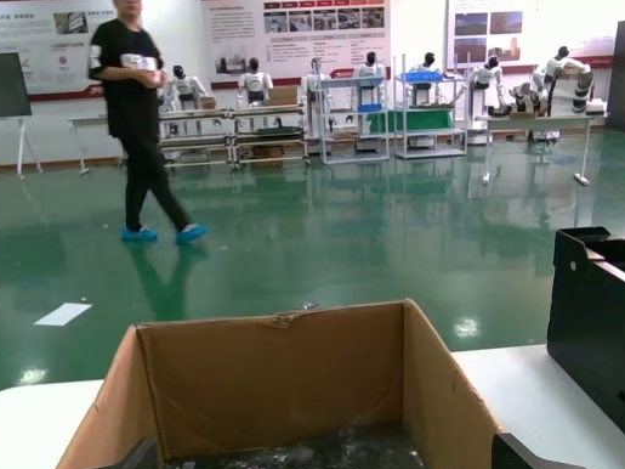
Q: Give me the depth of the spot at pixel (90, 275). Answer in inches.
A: around 119.4in
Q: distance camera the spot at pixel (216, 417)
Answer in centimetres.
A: around 42.6cm
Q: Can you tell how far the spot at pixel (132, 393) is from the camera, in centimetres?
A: around 37.0cm
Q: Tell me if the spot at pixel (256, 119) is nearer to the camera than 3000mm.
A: no
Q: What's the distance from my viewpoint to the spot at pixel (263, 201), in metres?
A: around 4.594m
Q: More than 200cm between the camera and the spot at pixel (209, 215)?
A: yes
